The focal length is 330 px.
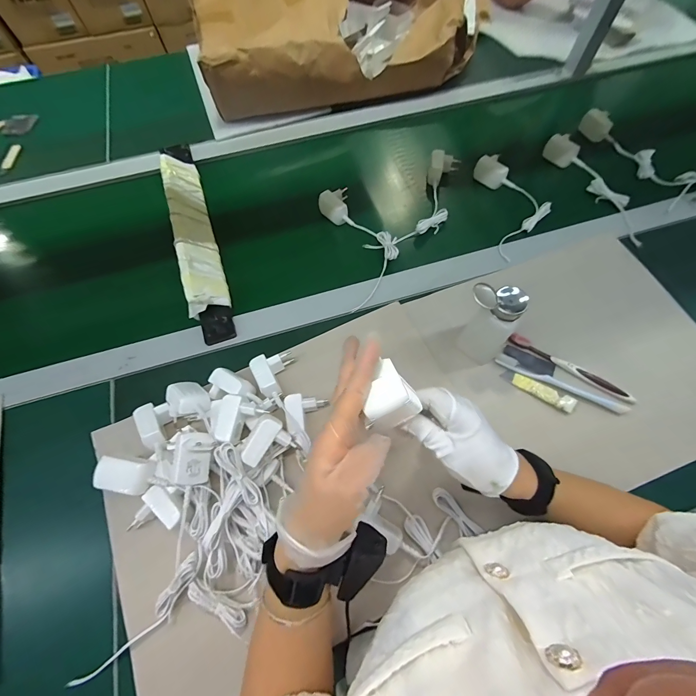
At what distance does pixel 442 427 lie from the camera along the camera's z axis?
1.045 feet

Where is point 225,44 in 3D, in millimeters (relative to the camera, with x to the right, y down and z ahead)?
(-237, -590, 644)

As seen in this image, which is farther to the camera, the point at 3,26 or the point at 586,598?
the point at 3,26

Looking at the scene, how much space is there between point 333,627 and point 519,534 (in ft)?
0.727

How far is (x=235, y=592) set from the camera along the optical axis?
1.270 feet

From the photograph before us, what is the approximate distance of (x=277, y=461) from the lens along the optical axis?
428 millimetres

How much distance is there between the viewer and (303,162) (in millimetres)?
726

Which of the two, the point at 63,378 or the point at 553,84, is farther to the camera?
the point at 553,84

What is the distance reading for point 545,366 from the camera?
49.4 cm

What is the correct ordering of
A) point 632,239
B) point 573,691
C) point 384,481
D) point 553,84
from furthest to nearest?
point 553,84 → point 632,239 → point 384,481 → point 573,691

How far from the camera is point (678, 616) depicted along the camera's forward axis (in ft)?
0.637

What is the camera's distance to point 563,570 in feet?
0.802

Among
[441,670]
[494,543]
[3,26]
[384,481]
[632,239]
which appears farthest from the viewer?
[3,26]

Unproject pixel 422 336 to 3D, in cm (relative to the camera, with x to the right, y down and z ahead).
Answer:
(11.6, -1.8, 51.4)

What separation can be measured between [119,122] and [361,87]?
1.904 ft

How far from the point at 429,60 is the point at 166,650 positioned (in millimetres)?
1099

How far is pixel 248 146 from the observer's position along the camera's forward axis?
2.351 feet

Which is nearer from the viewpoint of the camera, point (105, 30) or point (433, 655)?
point (433, 655)

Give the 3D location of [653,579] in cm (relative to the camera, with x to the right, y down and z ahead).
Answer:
(21.0, 15.9, 22.7)

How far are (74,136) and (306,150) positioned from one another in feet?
1.770

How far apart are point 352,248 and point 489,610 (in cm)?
57.5

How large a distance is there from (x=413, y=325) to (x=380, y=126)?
49.4 cm

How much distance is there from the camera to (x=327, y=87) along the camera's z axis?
693 millimetres
